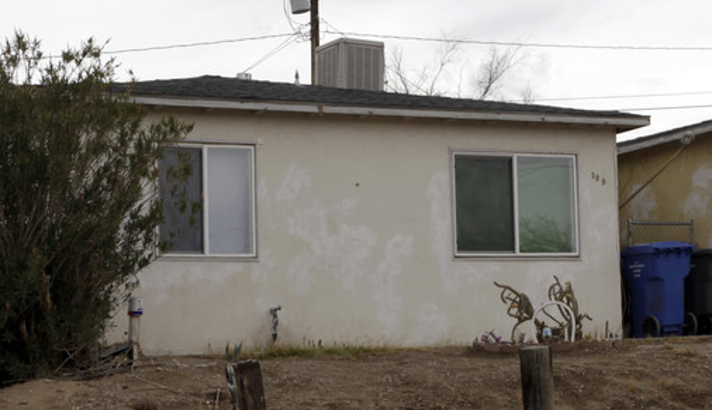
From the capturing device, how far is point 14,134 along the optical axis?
14.5 meters

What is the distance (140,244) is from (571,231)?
649 cm

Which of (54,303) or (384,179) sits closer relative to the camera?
(54,303)

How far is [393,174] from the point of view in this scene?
18.9 metres

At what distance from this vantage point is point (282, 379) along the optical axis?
1500 centimetres

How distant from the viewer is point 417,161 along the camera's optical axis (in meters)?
19.1

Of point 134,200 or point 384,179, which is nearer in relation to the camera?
point 134,200

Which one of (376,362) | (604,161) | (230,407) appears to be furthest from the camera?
(604,161)

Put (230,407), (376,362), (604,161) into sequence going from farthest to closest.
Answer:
(604,161) > (376,362) > (230,407)

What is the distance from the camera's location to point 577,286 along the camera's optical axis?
63.9 ft

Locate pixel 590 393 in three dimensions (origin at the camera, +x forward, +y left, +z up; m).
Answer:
(15.03, -2.41, -1.94)

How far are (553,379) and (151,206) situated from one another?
468cm

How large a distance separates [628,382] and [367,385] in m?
2.80

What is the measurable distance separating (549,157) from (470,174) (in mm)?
1154

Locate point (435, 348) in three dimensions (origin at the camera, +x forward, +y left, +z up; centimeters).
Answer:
(1847, -100, -181)

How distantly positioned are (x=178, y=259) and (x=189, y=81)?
11.0 feet

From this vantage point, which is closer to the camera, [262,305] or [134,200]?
[134,200]

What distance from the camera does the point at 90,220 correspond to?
1460cm

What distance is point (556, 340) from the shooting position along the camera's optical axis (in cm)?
1857

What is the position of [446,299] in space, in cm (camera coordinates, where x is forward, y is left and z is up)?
(1884, -117, -121)

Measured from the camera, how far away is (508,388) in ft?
49.8

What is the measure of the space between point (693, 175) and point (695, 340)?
3983 millimetres

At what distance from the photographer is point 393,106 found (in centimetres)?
1882
